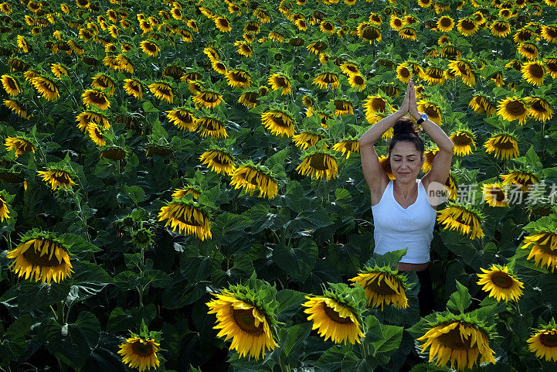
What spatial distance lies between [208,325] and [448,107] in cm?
251

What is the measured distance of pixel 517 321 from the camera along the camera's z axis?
2.80 m

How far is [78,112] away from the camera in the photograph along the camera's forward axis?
536 cm

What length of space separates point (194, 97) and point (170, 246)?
5.79 feet

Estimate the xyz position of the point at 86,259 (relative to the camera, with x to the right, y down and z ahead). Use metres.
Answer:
(-1.24, 0.48, 3.69)

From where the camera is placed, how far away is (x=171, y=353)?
312 centimetres

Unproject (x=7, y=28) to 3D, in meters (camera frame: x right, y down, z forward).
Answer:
(-3.69, -2.15, 7.82)

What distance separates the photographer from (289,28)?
24.5 feet

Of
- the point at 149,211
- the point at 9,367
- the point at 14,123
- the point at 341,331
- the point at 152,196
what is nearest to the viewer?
the point at 341,331

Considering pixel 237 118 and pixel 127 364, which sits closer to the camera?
pixel 127 364

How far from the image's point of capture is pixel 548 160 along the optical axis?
4458 millimetres

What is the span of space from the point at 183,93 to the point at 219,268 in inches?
105

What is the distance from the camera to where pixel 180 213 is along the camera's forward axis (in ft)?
9.63

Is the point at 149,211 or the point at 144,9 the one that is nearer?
the point at 149,211

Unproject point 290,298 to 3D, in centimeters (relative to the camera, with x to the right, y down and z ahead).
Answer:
(5, 46, 230)

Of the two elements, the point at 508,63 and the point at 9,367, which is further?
the point at 508,63

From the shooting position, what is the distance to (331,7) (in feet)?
30.2

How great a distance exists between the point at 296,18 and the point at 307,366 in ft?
21.0

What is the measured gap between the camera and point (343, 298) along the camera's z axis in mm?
2008

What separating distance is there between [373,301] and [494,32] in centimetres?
589

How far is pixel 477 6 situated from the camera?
8.39 meters

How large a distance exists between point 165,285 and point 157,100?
9.47 feet

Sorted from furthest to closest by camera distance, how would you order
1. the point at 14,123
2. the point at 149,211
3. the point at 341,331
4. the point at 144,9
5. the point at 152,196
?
the point at 144,9 → the point at 14,123 → the point at 152,196 → the point at 149,211 → the point at 341,331
